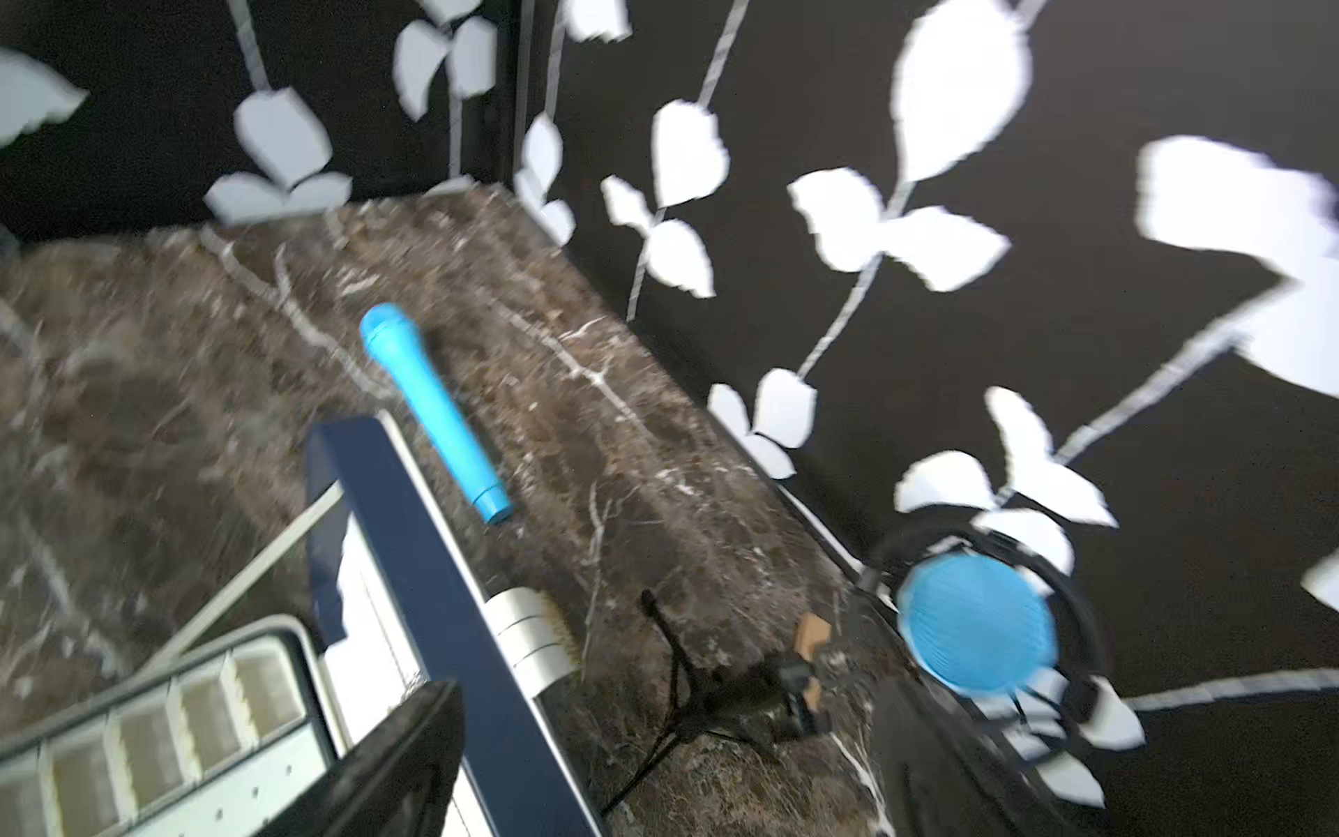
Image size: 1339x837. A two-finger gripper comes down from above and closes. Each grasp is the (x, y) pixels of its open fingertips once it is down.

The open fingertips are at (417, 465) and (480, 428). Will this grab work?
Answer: Yes

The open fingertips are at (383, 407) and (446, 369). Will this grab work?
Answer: Yes

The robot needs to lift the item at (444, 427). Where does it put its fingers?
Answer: [[407, 433], [464, 409]]

